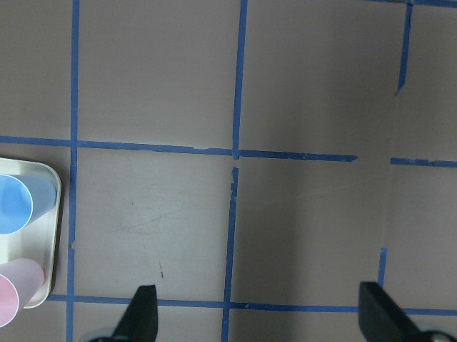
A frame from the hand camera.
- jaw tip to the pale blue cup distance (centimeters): 45
